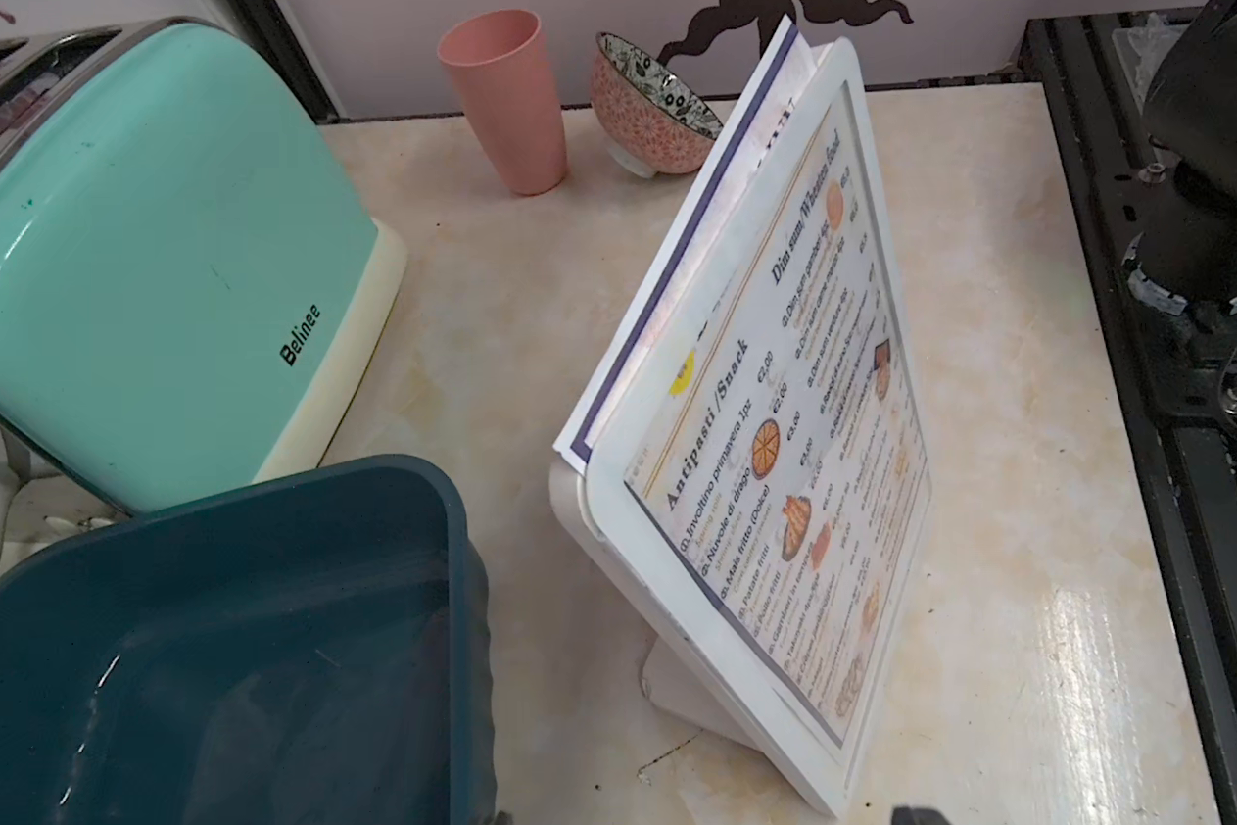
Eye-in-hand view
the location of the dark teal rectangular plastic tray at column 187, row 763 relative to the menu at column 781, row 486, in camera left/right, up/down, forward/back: 28.1 centimetres to the left, 13.2 centimetres down and 13.5 centimetres forward
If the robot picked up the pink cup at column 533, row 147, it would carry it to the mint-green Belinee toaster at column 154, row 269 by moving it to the left in the frame.
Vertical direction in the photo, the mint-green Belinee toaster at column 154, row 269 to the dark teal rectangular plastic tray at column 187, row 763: down.
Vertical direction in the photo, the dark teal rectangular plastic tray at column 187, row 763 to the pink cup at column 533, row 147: up.
